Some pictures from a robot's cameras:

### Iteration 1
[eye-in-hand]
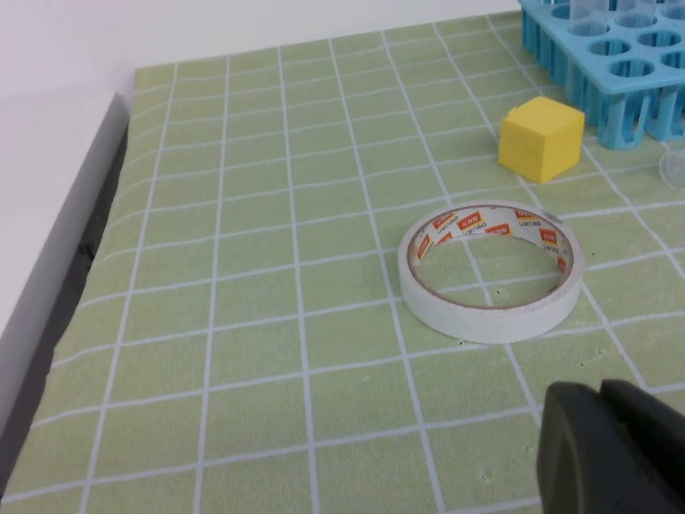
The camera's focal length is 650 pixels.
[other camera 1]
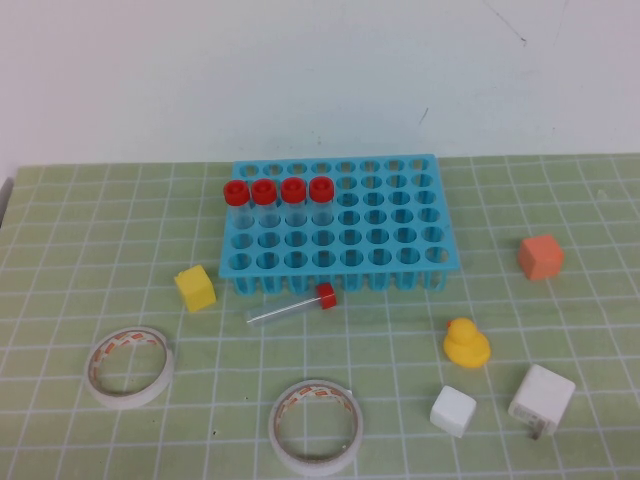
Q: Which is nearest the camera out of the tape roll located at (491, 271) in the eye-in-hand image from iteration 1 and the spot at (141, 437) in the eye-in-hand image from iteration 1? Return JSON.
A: {"answer": "spot at (141, 437) in the eye-in-hand image from iteration 1"}
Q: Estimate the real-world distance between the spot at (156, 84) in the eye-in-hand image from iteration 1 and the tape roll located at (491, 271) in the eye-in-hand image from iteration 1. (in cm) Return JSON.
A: {"answer_cm": 38}

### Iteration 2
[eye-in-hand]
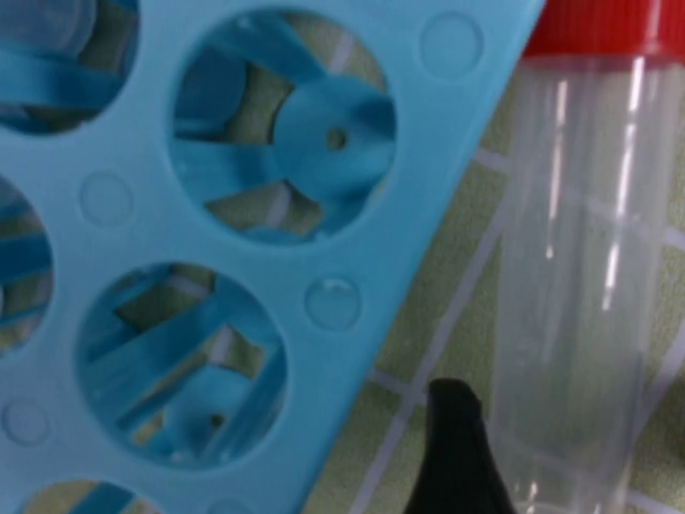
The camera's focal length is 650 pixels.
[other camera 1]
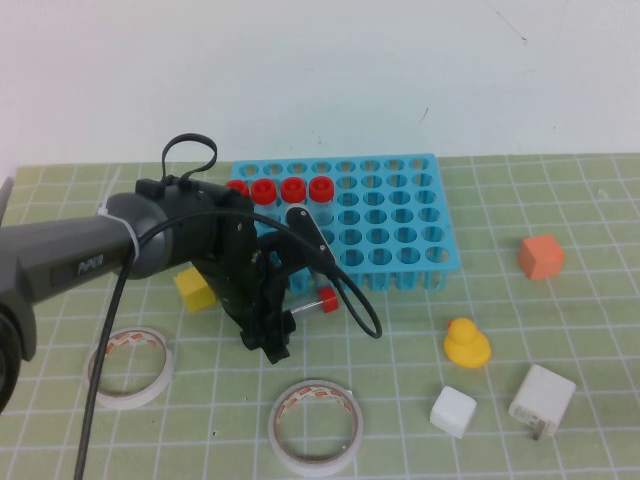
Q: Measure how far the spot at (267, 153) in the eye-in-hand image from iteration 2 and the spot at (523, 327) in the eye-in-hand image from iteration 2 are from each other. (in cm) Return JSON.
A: {"answer_cm": 6}
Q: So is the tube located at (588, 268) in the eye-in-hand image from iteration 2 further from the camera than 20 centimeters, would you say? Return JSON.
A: {"answer": false}
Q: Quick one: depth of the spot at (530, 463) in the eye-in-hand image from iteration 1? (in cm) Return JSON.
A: {"answer_cm": 26}
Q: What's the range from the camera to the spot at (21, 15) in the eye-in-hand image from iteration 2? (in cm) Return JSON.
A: {"answer_cm": 13}
